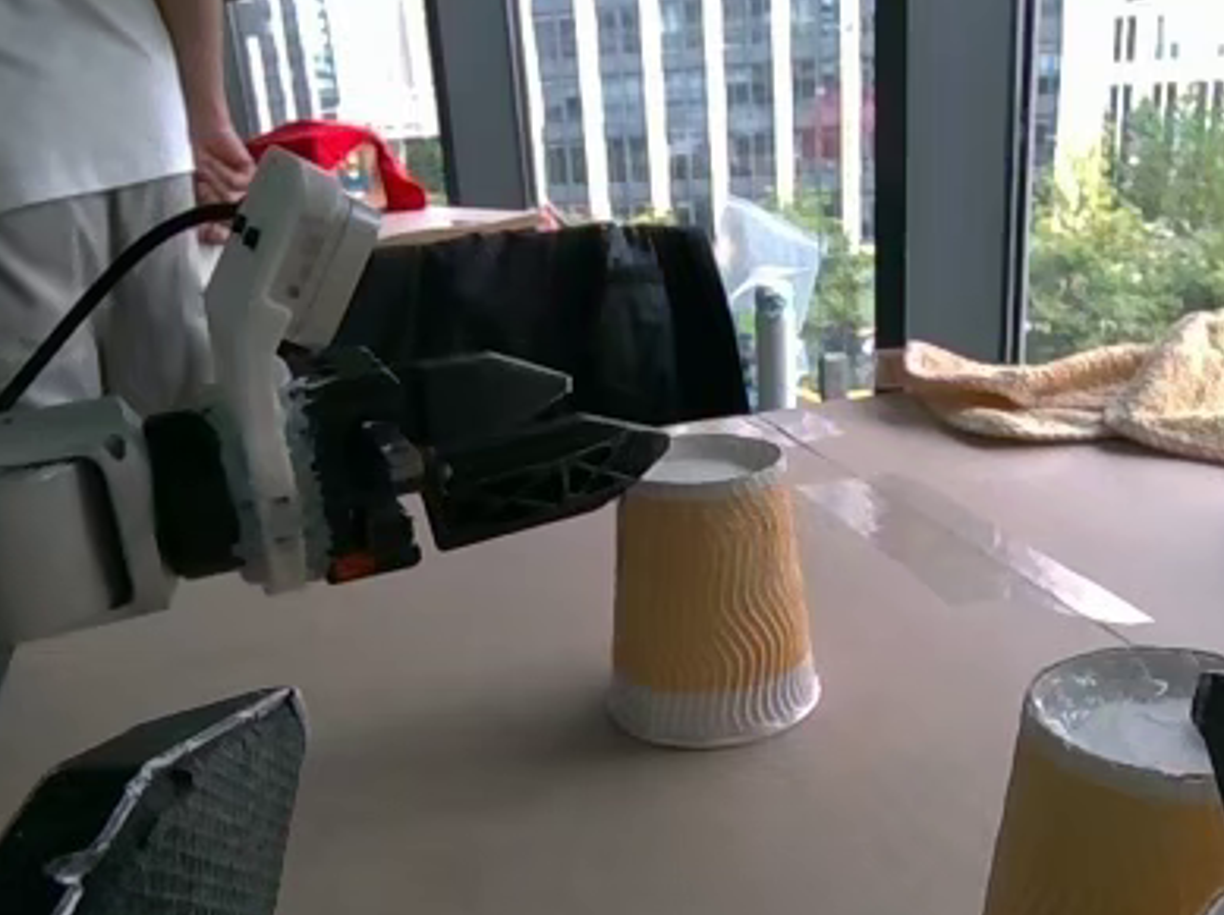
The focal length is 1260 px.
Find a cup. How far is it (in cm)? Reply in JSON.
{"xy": [709, 661], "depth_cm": 38.8}
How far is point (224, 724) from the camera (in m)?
0.09
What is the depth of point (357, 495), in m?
0.34
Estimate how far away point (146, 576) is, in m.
0.33
